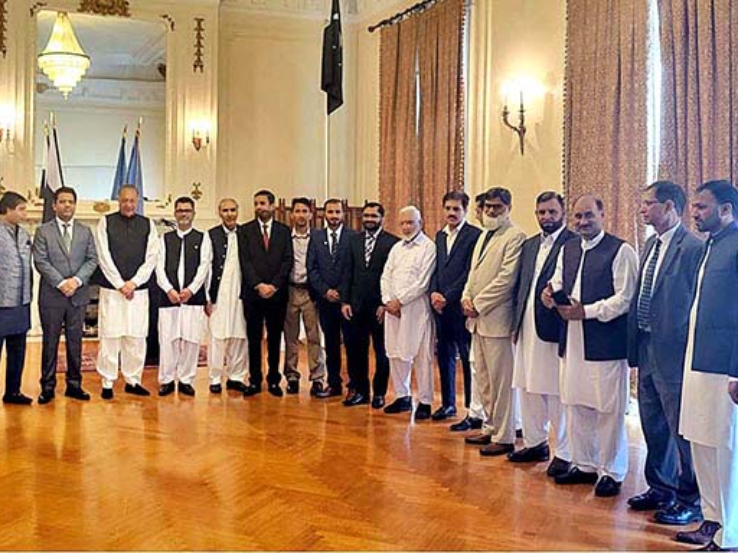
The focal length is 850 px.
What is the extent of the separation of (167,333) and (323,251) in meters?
1.36

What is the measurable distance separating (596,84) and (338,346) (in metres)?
2.77

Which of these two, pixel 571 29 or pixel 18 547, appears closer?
pixel 18 547

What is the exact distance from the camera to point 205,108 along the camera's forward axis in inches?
396

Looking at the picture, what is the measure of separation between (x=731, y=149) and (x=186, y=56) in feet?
21.7

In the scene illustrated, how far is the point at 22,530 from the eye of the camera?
11.2ft

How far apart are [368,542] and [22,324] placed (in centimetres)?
349

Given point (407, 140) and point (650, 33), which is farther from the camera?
point (407, 140)

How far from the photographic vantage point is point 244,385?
662cm

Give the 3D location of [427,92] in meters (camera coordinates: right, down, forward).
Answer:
(0.60, -1.91, 8.93)

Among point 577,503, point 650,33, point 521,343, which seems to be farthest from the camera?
point 650,33

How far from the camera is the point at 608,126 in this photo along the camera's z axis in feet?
21.0

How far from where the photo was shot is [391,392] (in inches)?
265

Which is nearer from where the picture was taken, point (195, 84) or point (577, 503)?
point (577, 503)

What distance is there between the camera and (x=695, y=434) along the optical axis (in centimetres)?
356

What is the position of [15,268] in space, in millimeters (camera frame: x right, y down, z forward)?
(-2470, -56, 5798)

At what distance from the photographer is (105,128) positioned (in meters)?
9.71

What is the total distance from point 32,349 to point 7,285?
335 cm

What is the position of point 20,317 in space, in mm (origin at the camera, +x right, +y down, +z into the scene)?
(-2439, 288, 5824)

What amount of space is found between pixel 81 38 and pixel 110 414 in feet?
18.3

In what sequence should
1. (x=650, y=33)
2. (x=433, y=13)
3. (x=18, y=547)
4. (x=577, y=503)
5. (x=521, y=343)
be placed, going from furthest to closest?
1. (x=433, y=13)
2. (x=650, y=33)
3. (x=521, y=343)
4. (x=577, y=503)
5. (x=18, y=547)

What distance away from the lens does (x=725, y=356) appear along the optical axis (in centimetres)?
346

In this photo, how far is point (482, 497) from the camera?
413cm
